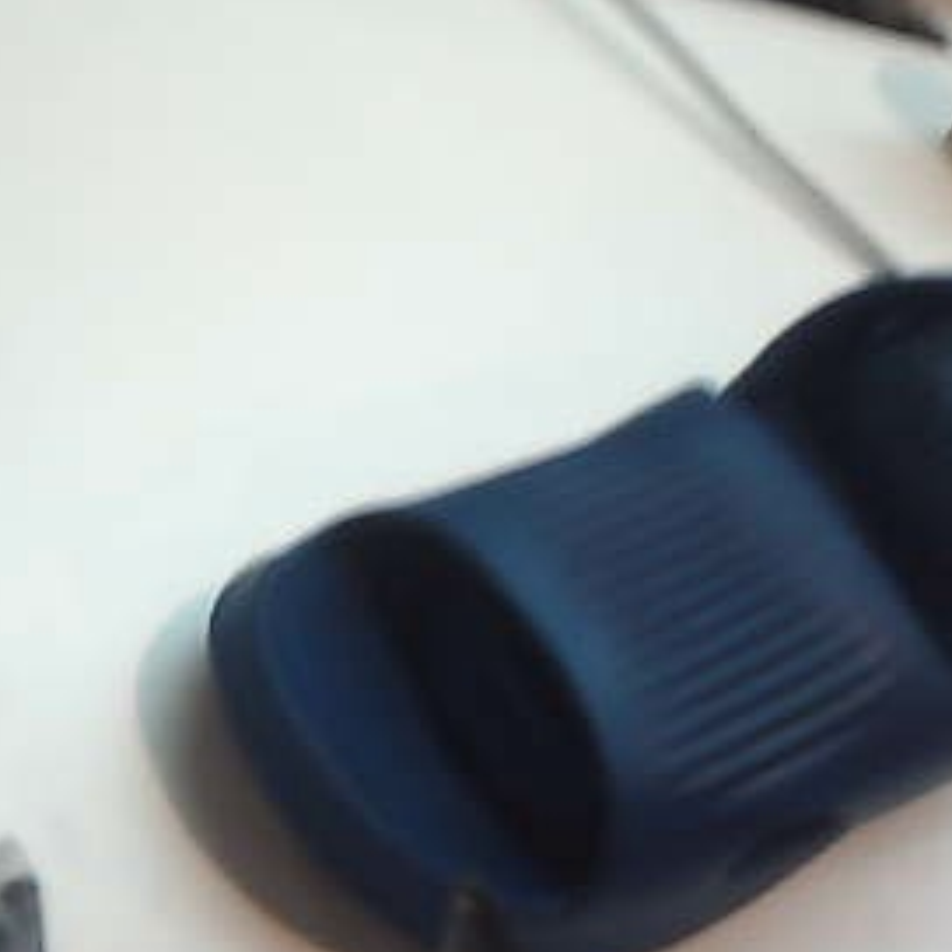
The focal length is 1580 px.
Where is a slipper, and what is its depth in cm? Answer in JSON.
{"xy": [593, 684], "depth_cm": 33.0}
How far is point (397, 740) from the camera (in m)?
0.337
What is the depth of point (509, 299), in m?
0.501
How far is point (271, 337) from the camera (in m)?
0.443
